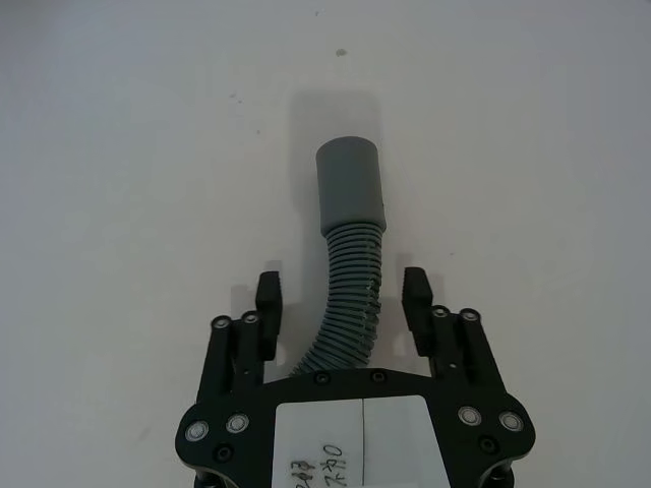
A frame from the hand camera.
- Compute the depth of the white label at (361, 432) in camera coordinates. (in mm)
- 101 mm
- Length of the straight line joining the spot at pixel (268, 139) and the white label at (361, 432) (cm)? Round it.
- 14 cm
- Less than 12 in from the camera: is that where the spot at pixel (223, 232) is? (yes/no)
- yes
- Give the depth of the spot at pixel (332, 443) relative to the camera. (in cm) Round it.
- 10 cm
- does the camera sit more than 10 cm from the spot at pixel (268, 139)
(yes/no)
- yes
